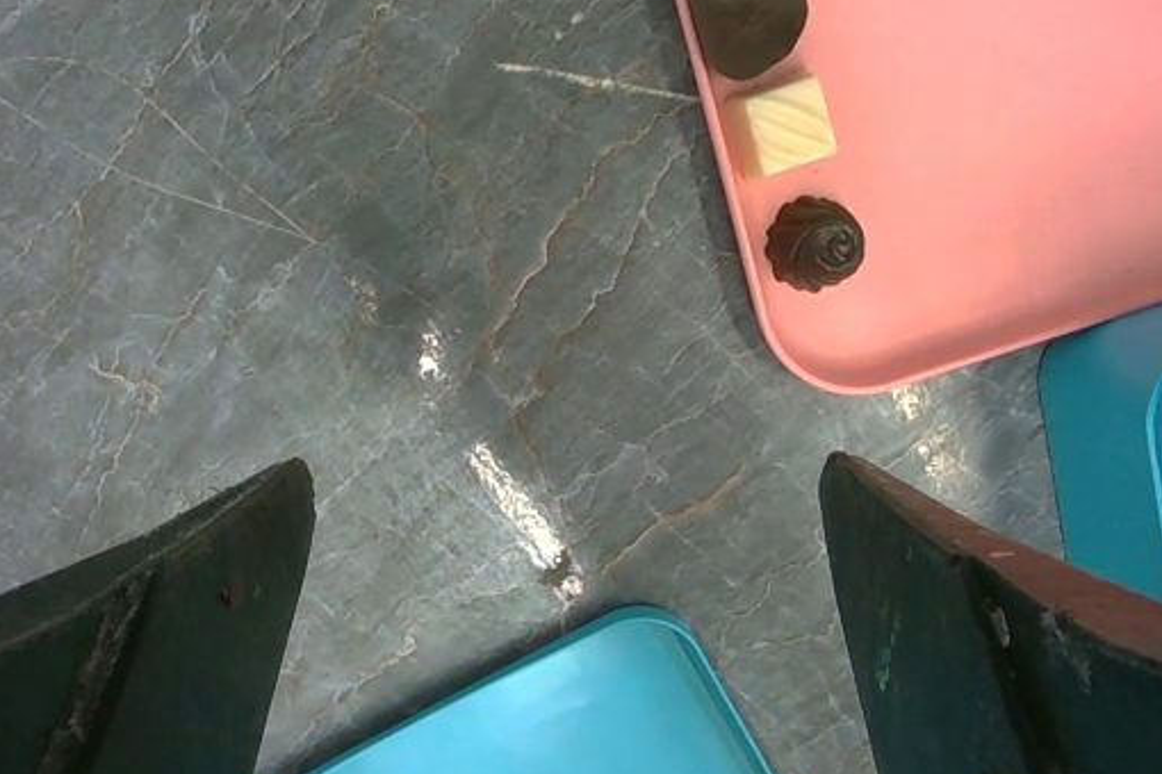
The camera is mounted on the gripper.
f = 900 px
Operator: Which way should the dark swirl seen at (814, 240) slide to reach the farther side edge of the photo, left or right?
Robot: Left
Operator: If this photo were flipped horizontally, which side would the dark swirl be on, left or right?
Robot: Left
